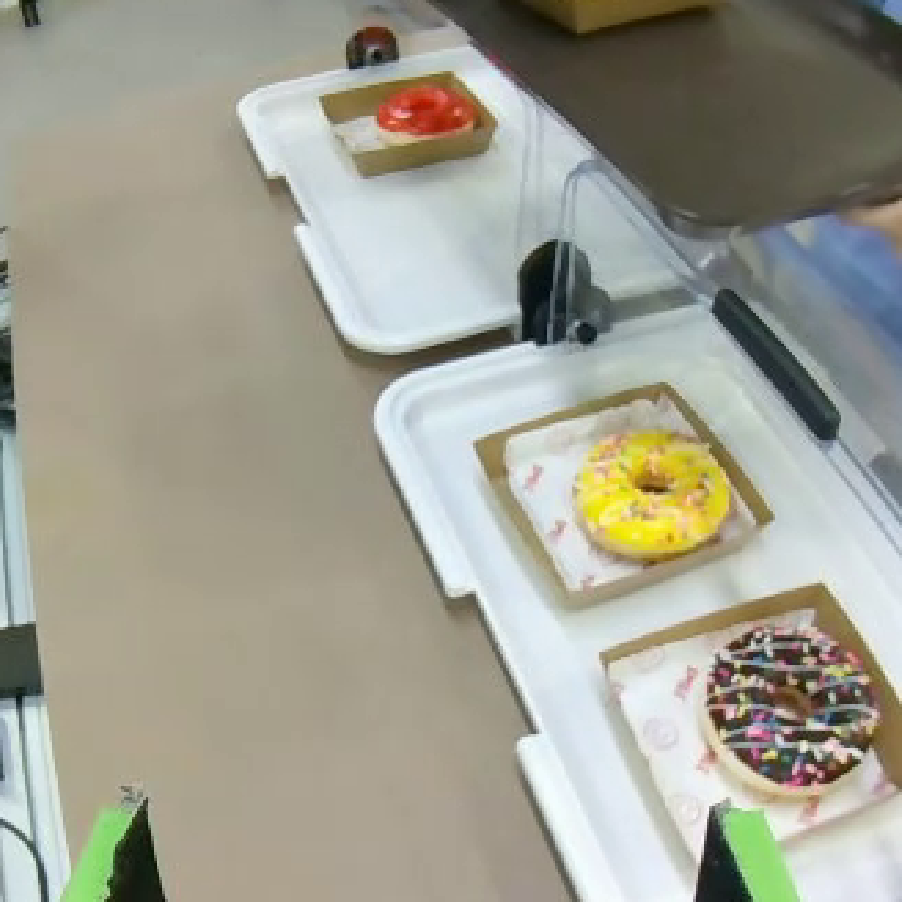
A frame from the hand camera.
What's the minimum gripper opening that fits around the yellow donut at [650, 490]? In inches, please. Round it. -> 4
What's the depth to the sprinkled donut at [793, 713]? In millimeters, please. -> 476
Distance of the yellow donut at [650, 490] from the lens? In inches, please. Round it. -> 23
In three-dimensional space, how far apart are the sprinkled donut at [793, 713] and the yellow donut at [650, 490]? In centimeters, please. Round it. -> 17
